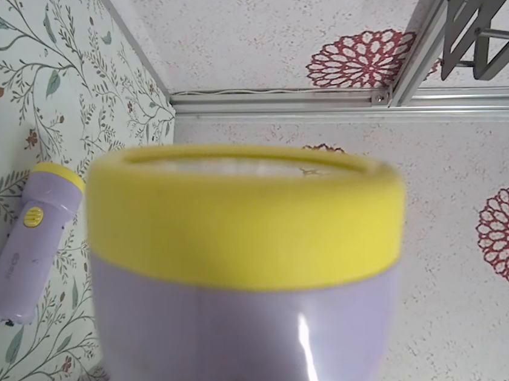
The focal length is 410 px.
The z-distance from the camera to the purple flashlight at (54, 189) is 32.1 centimeters.
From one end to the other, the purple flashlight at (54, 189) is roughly 11.7 centimeters.
